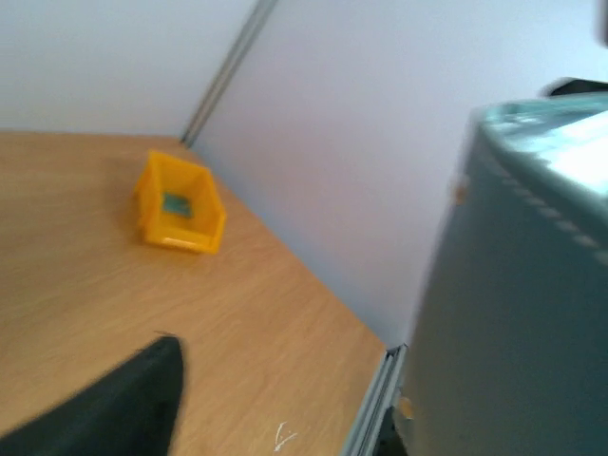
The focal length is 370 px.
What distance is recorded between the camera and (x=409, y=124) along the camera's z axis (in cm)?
73.3

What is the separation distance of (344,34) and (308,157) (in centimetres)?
25.9

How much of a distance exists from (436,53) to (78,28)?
60.5 cm

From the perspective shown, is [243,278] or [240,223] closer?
[243,278]

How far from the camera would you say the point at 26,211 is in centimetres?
49.4

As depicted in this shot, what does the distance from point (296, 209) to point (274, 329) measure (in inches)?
12.69

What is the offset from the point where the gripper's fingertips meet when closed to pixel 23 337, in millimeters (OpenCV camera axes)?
(-287, 82, 285)

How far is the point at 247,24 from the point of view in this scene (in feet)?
2.681

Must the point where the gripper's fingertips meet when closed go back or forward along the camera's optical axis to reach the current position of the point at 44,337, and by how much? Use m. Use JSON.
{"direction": "forward", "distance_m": 0.297}

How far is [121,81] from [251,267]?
1.381 ft

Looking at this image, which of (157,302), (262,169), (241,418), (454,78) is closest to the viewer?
(241,418)

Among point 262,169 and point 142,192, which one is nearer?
point 142,192

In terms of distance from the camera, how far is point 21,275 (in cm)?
42.7

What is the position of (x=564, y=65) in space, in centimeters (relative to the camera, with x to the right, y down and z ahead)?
(44.2, -26.8, 61.7)

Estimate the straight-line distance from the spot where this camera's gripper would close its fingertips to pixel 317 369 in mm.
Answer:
554

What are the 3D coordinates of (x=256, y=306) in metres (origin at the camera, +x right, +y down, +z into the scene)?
(-0.077, 0.138, 0.633)

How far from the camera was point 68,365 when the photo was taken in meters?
0.386

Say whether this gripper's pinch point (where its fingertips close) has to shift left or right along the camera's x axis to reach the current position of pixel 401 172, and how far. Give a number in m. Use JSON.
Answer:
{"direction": "right", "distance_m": 0.203}

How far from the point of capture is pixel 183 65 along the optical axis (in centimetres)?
77.2

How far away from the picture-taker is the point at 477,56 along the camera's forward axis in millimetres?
665

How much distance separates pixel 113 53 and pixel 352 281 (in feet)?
2.105

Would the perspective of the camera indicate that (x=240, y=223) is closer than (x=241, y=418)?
No

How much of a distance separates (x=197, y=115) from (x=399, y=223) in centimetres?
55.1

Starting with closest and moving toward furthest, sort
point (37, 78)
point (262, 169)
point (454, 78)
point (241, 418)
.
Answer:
point (241, 418) → point (37, 78) → point (454, 78) → point (262, 169)

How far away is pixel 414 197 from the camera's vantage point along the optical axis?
755mm

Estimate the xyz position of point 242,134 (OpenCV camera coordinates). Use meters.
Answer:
(-0.139, -0.217, 0.889)

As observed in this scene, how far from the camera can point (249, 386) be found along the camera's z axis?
7.7 centimetres
